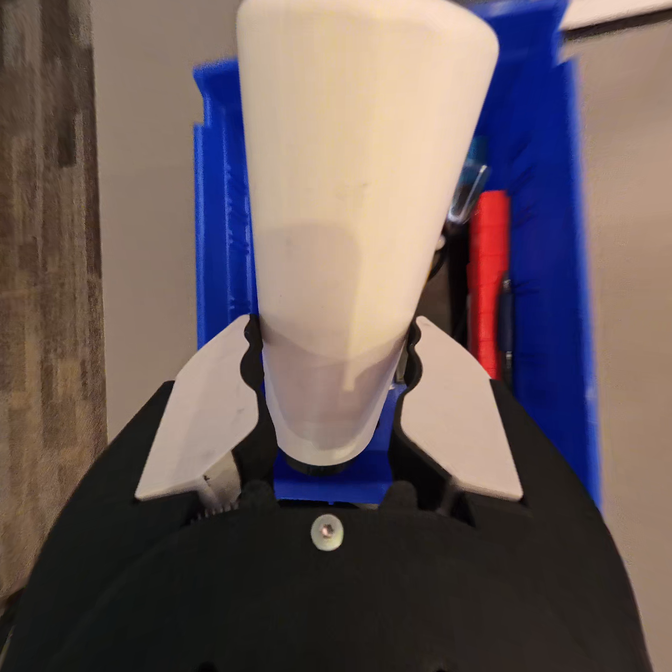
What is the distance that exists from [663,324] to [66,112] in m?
1.985

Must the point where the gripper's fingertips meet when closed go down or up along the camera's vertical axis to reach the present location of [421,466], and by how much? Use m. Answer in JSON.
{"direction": "down", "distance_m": 0.039}

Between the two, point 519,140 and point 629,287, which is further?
point 629,287

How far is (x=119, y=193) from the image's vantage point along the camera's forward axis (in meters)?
0.302

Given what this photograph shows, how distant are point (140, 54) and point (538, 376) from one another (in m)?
0.483

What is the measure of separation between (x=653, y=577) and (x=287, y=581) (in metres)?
0.340

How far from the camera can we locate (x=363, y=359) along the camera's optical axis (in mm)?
113

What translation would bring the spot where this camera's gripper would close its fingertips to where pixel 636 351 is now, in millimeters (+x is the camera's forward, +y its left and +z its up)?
(79, -239, -21)

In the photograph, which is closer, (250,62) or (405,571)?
(405,571)

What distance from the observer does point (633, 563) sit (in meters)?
0.220

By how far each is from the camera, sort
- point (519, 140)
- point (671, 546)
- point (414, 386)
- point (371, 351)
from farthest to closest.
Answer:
1. point (671, 546)
2. point (519, 140)
3. point (371, 351)
4. point (414, 386)

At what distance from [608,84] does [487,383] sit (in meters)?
0.313

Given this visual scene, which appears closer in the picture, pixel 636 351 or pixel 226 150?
pixel 226 150

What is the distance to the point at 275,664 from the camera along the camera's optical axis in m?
0.037

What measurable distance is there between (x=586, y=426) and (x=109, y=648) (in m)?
0.185

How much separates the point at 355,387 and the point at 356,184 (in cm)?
7.8

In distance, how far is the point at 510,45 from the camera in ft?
0.536

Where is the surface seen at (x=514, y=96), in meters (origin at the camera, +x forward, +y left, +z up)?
(0.185, -0.117, 0.157)

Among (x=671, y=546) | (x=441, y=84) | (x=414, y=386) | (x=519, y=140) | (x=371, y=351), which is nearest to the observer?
(x=441, y=84)

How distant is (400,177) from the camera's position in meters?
0.076

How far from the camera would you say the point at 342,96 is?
2.57 inches

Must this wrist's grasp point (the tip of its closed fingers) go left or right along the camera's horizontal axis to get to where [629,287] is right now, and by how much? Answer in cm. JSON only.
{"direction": "right", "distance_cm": 23.6}

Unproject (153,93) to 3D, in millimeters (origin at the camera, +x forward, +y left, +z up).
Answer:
(298, 192, 256)

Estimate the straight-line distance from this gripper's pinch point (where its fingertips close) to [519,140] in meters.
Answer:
0.171

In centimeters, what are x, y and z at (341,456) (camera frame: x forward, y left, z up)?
(15.1, -0.3, -6.4)

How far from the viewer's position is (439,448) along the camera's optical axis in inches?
2.69

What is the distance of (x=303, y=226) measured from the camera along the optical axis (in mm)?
85
